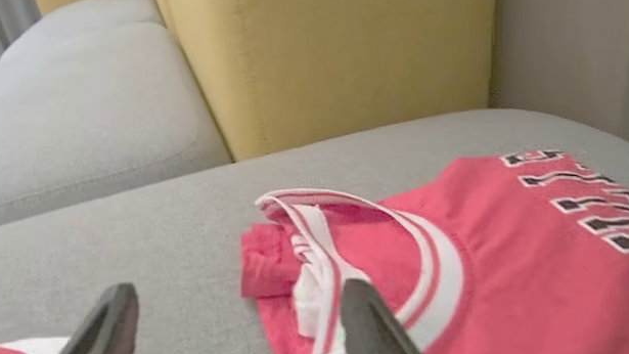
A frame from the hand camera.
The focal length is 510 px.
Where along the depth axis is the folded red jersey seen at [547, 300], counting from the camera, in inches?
8.8 in.
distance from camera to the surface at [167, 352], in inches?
Roughly 9.6 in.
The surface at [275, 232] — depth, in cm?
About 30.2 cm from the camera.
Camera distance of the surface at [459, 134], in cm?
About 46.9 cm from the camera.
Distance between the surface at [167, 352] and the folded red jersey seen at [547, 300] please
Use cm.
Around 17.8 cm.
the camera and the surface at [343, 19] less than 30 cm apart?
No.
